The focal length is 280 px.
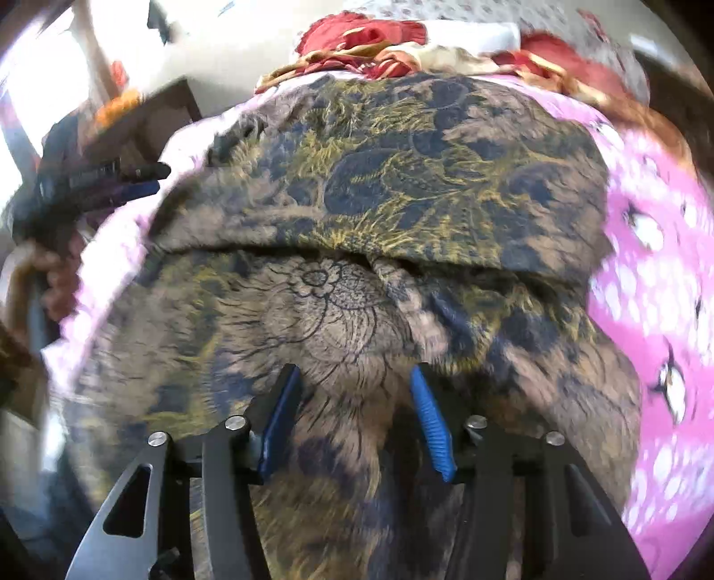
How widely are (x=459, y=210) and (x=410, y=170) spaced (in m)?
0.055

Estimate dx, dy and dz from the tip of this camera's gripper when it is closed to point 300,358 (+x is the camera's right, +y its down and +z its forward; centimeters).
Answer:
(-2.9, -0.7, 0.4)

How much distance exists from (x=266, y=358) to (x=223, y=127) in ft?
1.310

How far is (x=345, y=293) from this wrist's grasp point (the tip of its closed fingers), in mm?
44

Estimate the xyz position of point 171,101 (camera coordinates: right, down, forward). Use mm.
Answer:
(-1156, -1233, 1065)

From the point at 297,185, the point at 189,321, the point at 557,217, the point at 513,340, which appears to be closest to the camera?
the point at 513,340

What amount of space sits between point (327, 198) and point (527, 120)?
0.595 feet

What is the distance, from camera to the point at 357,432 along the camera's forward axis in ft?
0.356

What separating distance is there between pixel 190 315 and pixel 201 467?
0.139 metres

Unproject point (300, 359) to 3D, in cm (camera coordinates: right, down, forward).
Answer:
(-2.8, 3.0, 13.3)

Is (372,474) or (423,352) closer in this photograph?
(372,474)

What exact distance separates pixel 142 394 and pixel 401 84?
1.228 feet

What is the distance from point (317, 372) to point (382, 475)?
5.7cm

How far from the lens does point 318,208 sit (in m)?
0.186

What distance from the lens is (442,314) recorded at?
0.408 ft

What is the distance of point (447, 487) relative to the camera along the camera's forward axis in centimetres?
8.7

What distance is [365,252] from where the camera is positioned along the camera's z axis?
0.153 metres

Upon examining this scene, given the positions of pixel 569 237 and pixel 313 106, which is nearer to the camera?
pixel 569 237

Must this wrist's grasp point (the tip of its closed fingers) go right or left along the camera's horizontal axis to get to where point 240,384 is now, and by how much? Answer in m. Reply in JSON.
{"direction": "left", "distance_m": 0.062}

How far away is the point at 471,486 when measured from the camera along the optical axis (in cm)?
5.2

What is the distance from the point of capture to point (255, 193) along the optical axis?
22.0 centimetres

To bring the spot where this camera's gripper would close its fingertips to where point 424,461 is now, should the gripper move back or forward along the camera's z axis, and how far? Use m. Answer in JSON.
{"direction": "back", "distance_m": 0.034}

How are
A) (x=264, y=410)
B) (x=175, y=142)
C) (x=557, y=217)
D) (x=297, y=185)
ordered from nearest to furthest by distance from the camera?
(x=264, y=410)
(x=557, y=217)
(x=297, y=185)
(x=175, y=142)

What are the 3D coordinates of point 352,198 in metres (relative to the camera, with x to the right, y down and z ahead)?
(-0.004, -0.070, 0.183)

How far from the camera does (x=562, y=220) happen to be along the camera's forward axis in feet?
0.418

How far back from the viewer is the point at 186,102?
1.171m

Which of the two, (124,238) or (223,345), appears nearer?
(223,345)
